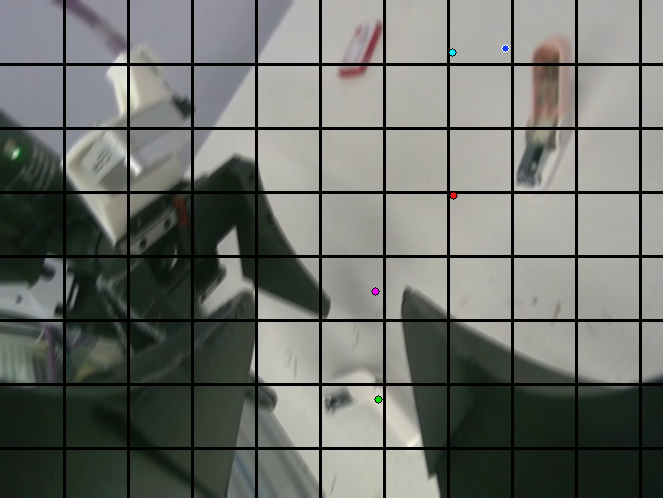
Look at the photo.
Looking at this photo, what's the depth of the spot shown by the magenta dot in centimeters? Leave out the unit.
37.9

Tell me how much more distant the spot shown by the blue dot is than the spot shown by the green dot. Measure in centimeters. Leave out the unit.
5.6

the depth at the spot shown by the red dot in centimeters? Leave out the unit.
36.1

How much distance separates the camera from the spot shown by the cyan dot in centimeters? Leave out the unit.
41.9

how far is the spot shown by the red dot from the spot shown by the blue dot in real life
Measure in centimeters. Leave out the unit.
15.4

